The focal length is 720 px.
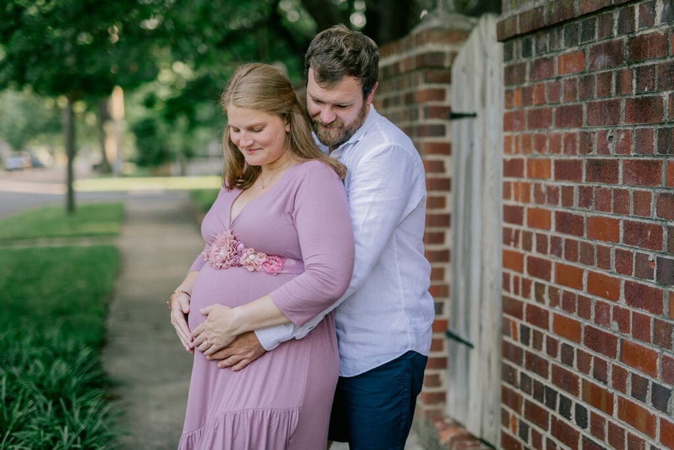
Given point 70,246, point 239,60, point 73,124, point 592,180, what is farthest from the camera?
point 73,124

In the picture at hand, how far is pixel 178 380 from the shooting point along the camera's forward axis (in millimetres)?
5266

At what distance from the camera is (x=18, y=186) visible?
110 feet

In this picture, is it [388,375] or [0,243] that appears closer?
[388,375]

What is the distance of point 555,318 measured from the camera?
2811 millimetres

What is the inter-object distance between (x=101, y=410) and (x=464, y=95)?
287 cm

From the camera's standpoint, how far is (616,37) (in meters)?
2.37

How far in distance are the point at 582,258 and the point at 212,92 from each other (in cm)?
1035

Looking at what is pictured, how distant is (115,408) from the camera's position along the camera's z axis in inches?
182

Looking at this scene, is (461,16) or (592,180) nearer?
(592,180)

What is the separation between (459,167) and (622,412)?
1651mm

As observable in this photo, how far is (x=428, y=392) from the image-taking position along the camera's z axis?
3953 mm

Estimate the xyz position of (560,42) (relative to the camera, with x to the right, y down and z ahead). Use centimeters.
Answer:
(84, -69, 272)

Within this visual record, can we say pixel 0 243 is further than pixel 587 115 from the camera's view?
Yes

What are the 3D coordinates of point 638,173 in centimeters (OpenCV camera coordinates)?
(94, -16, 226)

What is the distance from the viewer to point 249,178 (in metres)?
2.29

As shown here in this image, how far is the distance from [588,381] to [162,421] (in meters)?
2.78

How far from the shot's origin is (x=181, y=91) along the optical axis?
12633 mm

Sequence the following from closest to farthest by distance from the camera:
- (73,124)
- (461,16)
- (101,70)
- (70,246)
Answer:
(461,16), (101,70), (70,246), (73,124)

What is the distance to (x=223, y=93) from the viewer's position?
2186 mm

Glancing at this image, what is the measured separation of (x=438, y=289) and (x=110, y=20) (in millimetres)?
3830

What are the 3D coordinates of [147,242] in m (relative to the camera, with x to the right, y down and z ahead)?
(-3.29, 0.30, 12.60)

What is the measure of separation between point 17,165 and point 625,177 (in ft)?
187
